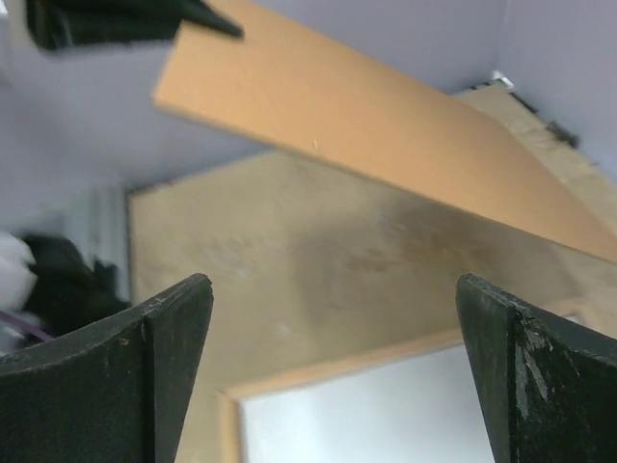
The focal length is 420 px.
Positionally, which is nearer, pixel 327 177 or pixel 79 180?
pixel 327 177

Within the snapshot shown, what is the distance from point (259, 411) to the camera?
0.466 meters

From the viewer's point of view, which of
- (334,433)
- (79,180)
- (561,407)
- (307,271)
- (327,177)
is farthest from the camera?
(79,180)

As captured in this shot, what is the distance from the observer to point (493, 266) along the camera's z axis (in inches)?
20.84

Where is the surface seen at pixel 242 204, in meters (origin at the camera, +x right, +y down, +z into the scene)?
(-0.104, -0.043, 0.678)

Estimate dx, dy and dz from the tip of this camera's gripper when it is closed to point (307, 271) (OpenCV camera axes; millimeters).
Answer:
(-10, 37, 426)

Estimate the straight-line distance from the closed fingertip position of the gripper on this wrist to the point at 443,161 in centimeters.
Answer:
19.9

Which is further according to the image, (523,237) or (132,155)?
(132,155)

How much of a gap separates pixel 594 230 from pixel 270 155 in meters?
0.521

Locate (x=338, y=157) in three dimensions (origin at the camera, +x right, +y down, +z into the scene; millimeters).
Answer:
(17, -41, 234)

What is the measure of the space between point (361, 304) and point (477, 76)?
56.7cm

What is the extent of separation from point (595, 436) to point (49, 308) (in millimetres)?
518

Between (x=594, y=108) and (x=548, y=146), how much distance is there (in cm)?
8.2

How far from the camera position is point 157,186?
76.0 cm

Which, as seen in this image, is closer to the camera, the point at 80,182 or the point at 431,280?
the point at 431,280

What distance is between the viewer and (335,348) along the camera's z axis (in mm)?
497

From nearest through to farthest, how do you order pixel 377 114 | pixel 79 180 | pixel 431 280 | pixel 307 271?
pixel 377 114, pixel 431 280, pixel 307 271, pixel 79 180

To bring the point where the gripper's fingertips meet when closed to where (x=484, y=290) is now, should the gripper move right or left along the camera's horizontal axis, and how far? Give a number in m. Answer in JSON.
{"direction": "right", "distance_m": 0.043}

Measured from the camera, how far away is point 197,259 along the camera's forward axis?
24.41 inches

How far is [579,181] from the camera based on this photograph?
59.4cm

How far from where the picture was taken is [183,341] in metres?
0.123

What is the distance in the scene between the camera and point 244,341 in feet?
1.720

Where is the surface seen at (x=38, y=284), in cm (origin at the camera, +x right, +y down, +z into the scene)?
(-27.8, 5.4, 44.8)

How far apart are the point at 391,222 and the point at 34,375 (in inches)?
22.15

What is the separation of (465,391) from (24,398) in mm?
457

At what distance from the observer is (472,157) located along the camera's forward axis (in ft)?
1.149

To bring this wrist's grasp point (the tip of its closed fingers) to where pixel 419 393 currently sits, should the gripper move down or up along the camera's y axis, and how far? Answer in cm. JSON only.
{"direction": "down", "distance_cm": 15.9}
